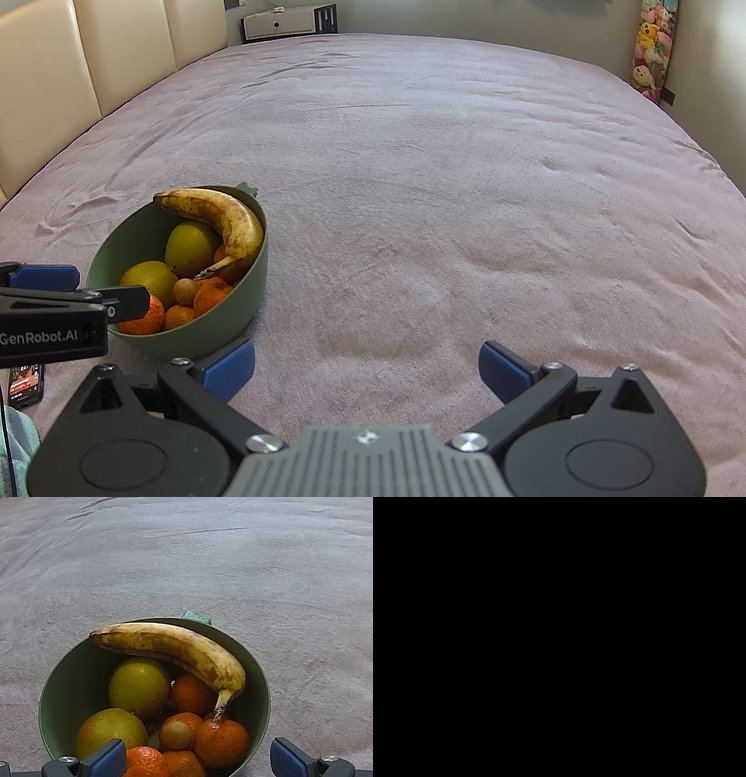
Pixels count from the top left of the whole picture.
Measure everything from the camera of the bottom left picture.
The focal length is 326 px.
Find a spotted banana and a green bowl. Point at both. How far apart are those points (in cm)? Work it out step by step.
Spotted banana: at (178, 648), depth ≈ 30.3 cm
Green bowl: at (57, 680), depth ≈ 27.7 cm
Difference across the image ≈ 11.4 cm
Depth difference = 30.3 - 27.7 = 2.6 cm
Straight-line distance = √(difference across the image² + depth difference²) = √(11.4² + 2.6²) = 11.7 cm
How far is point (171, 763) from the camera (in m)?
0.25
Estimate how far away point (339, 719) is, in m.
0.32
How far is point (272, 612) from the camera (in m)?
0.45
